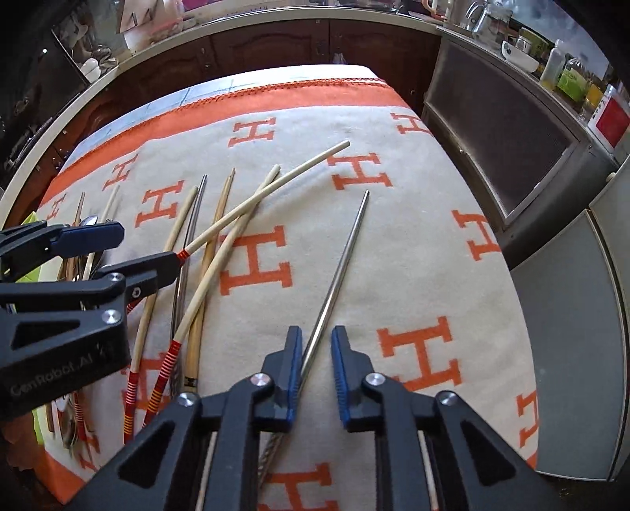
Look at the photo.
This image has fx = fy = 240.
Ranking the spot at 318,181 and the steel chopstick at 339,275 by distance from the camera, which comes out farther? The spot at 318,181.
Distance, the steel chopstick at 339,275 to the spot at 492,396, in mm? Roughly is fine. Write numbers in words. One hundred thirty millimetres.
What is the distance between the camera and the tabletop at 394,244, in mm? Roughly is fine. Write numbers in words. One hundred fifty-one millimetres.
